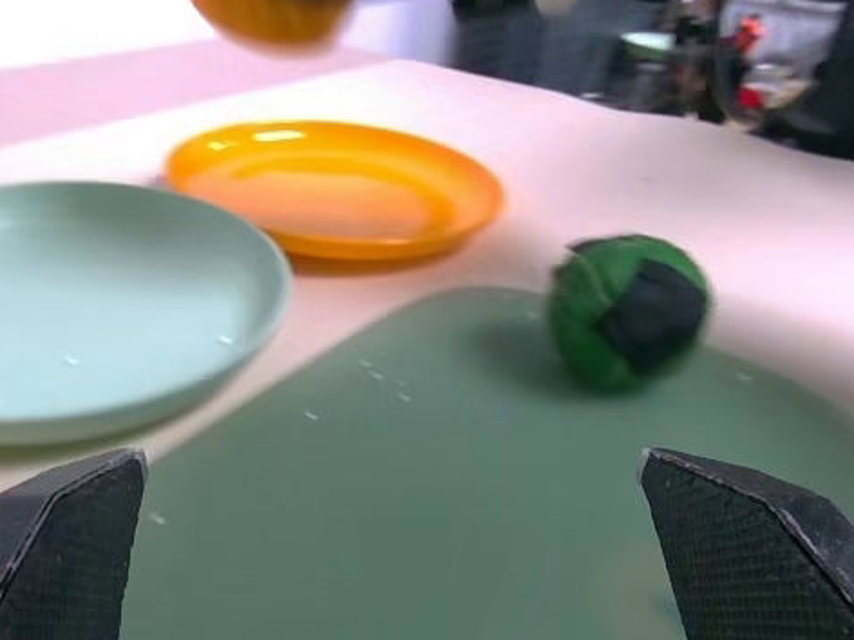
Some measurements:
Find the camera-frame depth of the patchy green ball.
25.1 cm
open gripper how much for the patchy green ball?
5.5 cm
